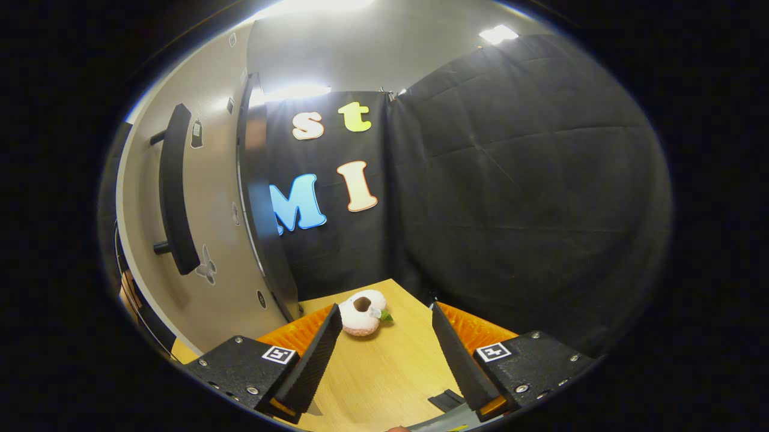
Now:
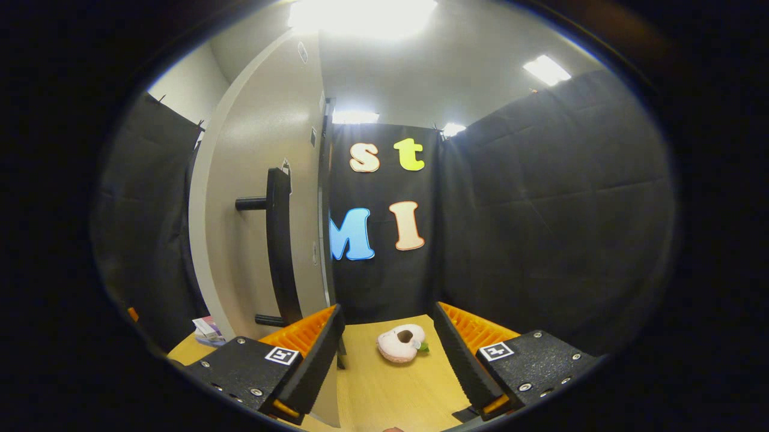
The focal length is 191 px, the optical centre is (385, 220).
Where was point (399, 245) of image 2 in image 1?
[351, 206]
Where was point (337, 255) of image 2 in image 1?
[290, 226]
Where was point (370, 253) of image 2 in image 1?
[322, 219]
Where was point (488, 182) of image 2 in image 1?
[436, 133]
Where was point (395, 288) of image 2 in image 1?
[354, 253]
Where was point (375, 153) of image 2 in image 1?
[318, 120]
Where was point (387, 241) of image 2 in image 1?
[338, 204]
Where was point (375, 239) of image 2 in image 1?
[325, 203]
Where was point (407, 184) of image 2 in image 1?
[354, 145]
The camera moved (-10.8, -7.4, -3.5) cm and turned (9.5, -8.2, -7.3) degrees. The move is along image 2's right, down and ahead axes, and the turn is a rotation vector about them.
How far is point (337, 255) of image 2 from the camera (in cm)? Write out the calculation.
In image 1: (290, 226)
Lens distortion: too large to triangulate
Estimated depth ≈ 92.9 cm
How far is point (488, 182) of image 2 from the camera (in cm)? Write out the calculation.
In image 1: (436, 133)
Lens distortion: too large to triangulate
Estimated depth ≈ 82.8 cm
